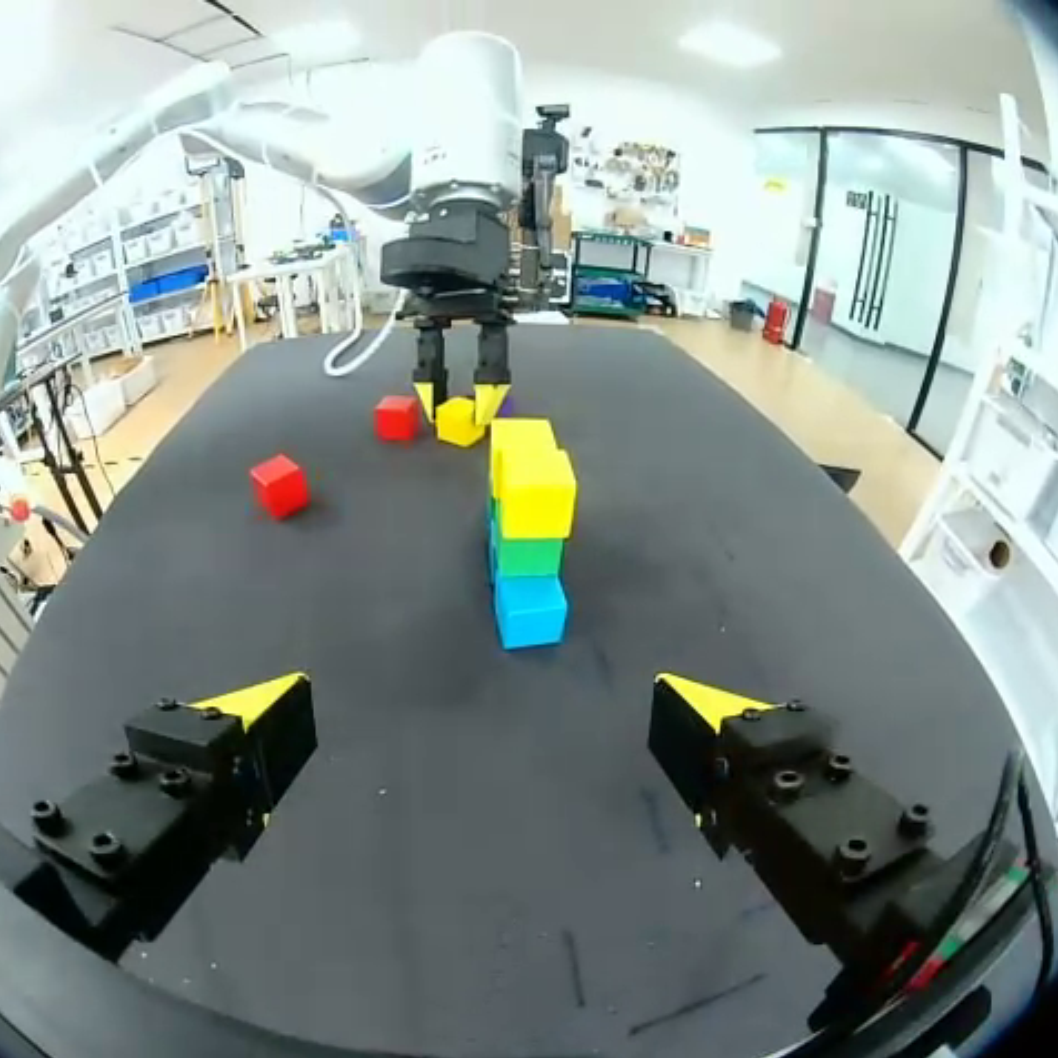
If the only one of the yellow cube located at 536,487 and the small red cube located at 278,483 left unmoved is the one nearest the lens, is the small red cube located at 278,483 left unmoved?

No

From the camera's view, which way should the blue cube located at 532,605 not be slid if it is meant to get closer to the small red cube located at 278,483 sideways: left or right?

Right

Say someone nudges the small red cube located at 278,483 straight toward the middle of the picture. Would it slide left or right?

Right

